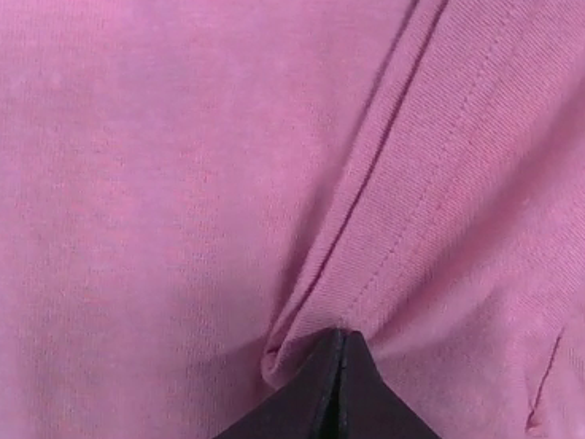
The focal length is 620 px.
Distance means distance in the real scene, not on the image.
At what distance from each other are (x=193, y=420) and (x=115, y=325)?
29mm

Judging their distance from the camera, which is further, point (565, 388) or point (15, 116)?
point (565, 388)

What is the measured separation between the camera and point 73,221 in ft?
0.451

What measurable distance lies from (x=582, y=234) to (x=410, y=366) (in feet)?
0.176

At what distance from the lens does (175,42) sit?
135 millimetres

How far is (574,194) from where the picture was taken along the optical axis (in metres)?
0.144

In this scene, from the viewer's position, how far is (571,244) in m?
0.147

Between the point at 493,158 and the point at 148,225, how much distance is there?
0.080 meters

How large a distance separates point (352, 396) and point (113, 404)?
70mm

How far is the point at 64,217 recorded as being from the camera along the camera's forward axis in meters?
0.137

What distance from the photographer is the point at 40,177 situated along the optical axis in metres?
0.136

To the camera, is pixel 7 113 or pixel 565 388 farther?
pixel 565 388

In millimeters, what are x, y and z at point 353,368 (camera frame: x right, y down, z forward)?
(11, 28, 114)

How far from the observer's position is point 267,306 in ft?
0.479

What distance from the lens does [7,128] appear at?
0.439 ft

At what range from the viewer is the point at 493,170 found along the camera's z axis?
146mm

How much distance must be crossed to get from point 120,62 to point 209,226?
3.8cm

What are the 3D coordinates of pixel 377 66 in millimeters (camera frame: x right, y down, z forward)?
(19, -34, 142)

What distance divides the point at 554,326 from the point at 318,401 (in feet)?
0.276

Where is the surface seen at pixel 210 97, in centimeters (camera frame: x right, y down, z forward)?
(-1.7, -2.6, 13.8)
